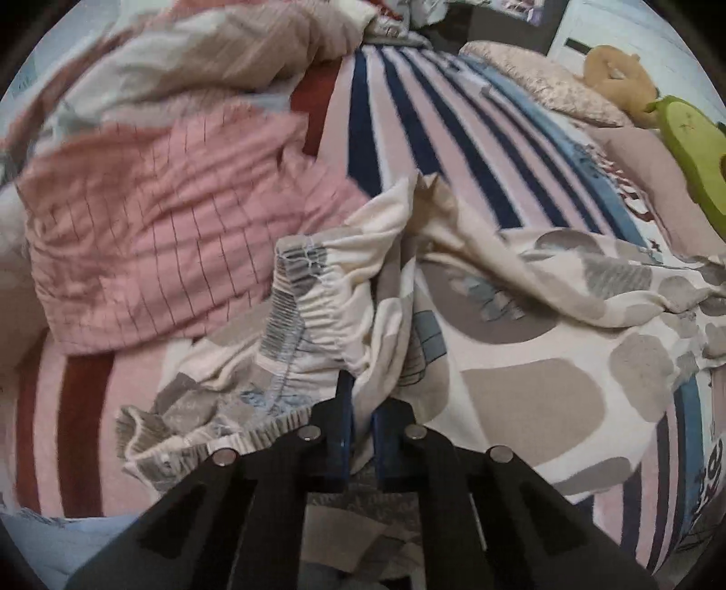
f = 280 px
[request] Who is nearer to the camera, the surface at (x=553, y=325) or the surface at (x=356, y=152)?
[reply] The surface at (x=553, y=325).
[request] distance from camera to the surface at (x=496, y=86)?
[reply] 49.5 cm.
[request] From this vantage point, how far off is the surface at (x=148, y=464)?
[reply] 9.5 cm.
